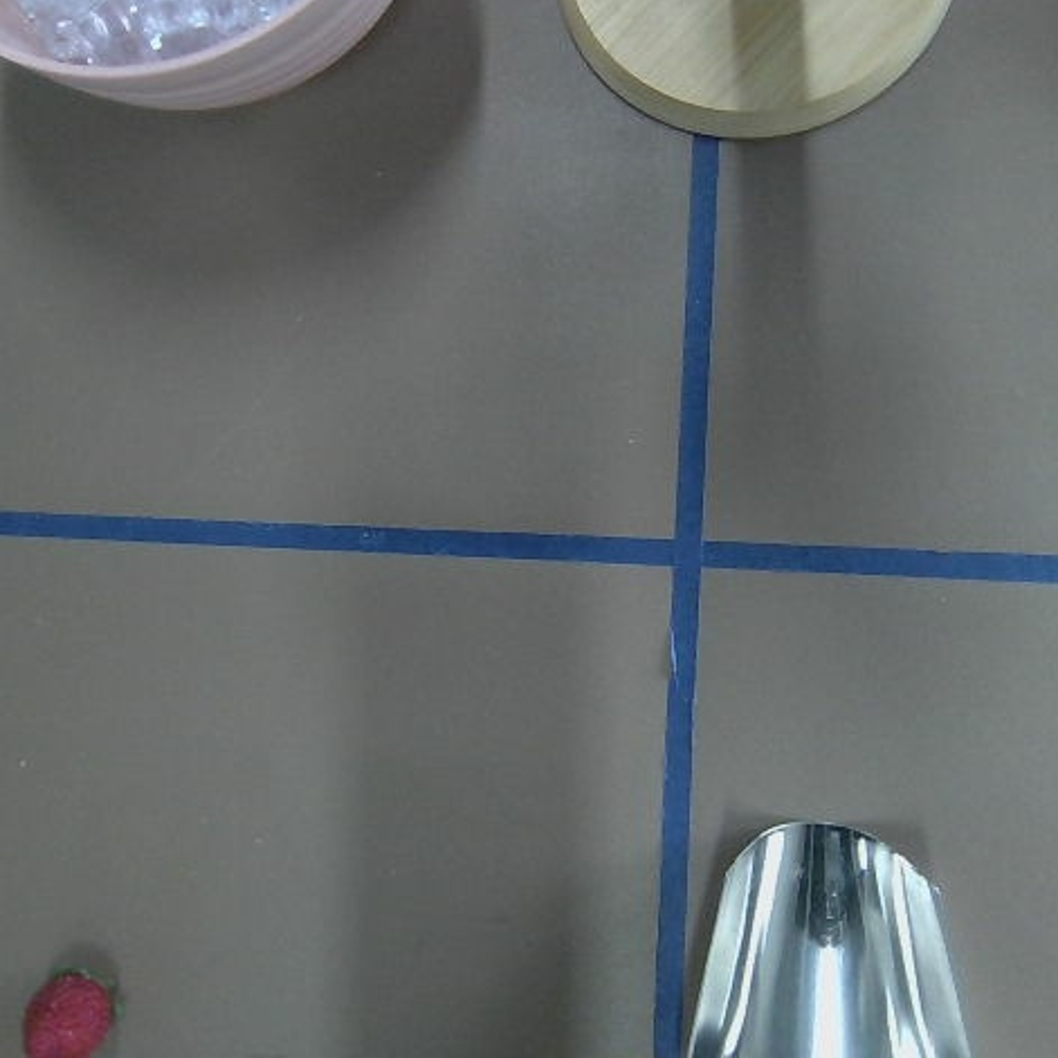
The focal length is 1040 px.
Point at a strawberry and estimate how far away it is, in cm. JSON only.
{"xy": [68, 1018], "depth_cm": 38.3}
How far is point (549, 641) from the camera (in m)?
0.390
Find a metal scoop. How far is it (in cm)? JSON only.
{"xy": [827, 962], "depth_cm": 35.4}
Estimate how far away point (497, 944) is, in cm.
38.5
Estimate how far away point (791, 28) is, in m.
0.378
